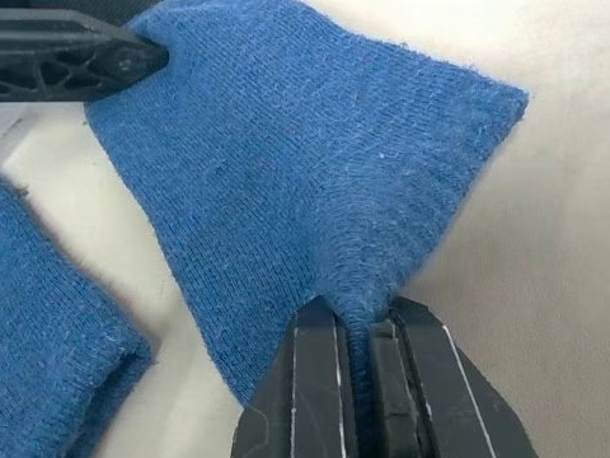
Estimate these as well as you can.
> From the camera's point of view, is the spot at pixel x=338, y=148 or the spot at pixel x=112, y=87 farther away?
the spot at pixel x=112, y=87
> Distance of the spot at pixel x=390, y=265 from the lens?
8.5 cm
> How far is the spot at pixel x=85, y=410 from where the picture was taken?
11.5 cm
